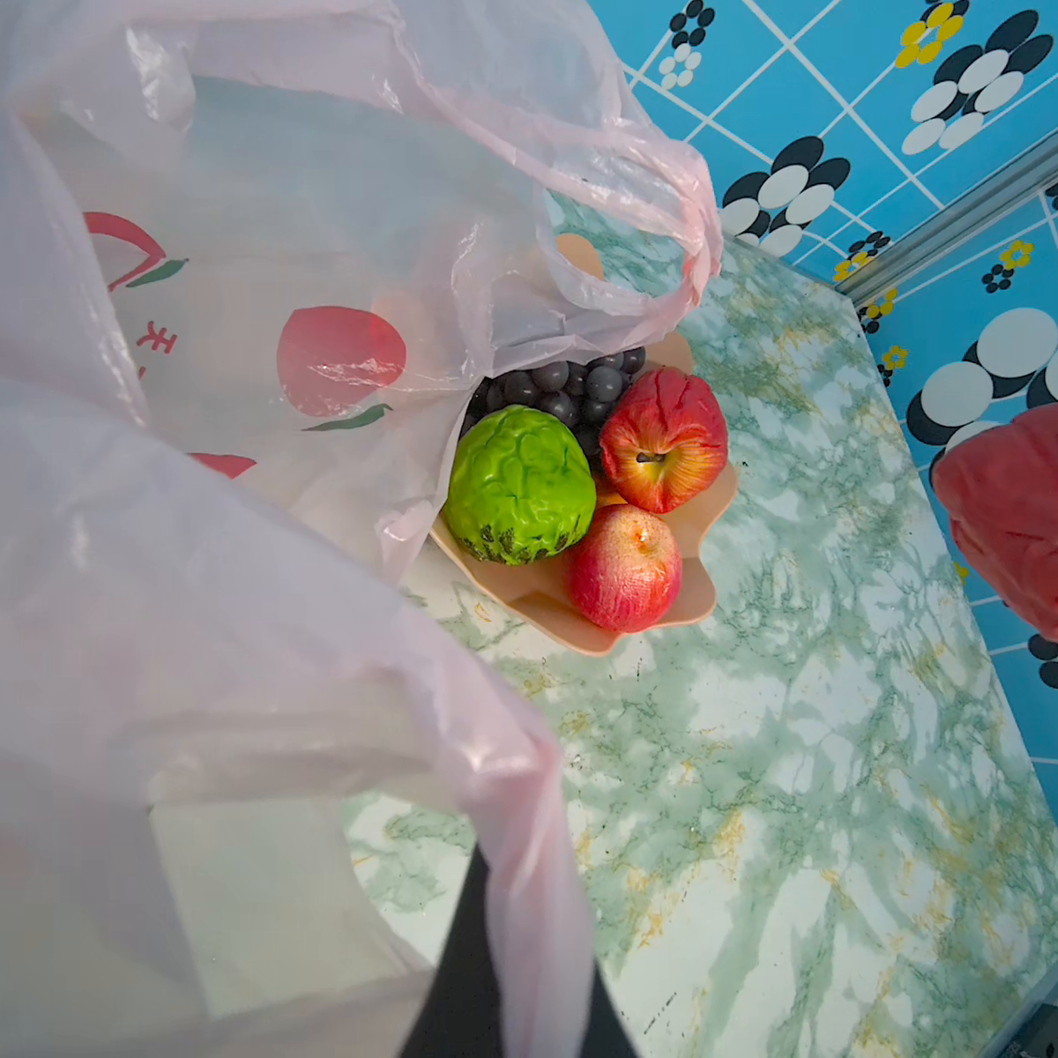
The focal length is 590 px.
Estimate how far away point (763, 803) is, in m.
0.40
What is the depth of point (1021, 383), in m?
0.71
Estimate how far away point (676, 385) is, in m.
0.31
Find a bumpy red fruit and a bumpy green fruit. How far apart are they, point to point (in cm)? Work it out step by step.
Bumpy red fruit: at (666, 431), depth: about 29.6 cm
Bumpy green fruit: at (519, 494), depth: about 26.0 cm
Gap across the image: about 7.9 cm
Depth gap = 29.6 - 26.0 = 3.6 cm
Total distance = sqrt(gap across the image^2 + depth gap^2) = sqrt(7.9^2 + 3.6^2) = 8.7 cm
